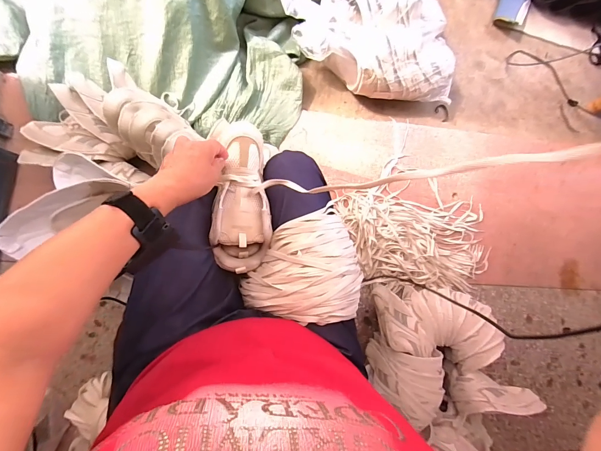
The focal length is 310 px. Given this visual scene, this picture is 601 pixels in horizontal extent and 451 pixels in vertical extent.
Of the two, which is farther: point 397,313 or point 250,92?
point 250,92

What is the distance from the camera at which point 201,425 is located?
0.171 meters

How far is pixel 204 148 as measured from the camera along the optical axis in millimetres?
371

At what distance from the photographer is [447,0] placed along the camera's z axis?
1071 mm

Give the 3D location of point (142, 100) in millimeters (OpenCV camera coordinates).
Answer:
(-351, -277, 676)

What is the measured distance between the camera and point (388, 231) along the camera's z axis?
0.881 metres

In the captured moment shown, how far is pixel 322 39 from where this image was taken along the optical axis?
2.648 feet

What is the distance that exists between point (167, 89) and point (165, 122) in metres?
0.214

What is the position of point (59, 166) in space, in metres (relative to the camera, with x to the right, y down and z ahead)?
(-0.457, -0.111, 0.578)

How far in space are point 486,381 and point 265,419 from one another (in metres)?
0.854

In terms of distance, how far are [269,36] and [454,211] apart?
0.781 m

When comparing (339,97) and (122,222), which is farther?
(339,97)

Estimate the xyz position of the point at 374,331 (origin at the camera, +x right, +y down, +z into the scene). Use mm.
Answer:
(216, 310, 895)

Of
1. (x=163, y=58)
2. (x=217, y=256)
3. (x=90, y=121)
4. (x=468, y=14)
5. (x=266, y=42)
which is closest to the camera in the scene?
(x=217, y=256)

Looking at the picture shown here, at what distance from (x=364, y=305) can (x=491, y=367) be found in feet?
1.571

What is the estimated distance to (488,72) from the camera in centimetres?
107.5

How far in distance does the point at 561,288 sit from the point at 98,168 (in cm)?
138.0

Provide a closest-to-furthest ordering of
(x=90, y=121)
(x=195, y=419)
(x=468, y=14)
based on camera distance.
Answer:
1. (x=195, y=419)
2. (x=90, y=121)
3. (x=468, y=14)

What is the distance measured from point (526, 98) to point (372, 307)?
913 millimetres

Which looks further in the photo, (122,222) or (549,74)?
(549,74)

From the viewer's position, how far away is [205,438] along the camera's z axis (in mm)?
163

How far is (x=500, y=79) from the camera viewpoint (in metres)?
1.075

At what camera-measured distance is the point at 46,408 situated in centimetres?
74.9
